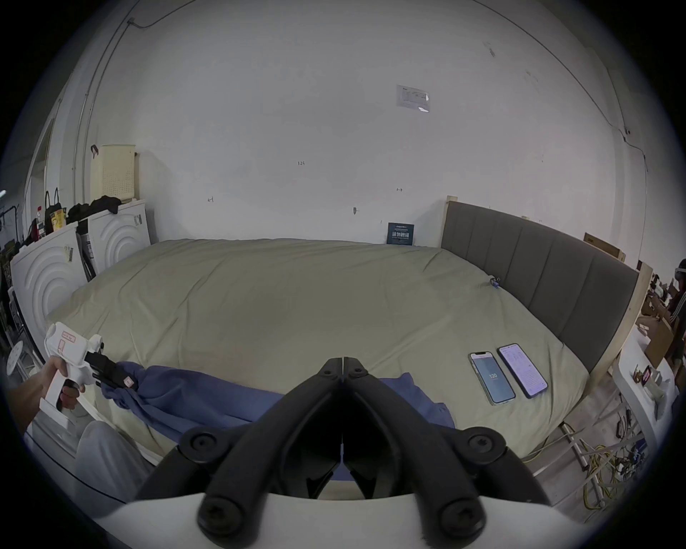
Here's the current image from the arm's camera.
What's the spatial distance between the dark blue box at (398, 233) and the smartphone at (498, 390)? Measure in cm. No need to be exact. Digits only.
112

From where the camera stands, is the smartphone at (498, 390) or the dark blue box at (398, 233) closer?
smartphone

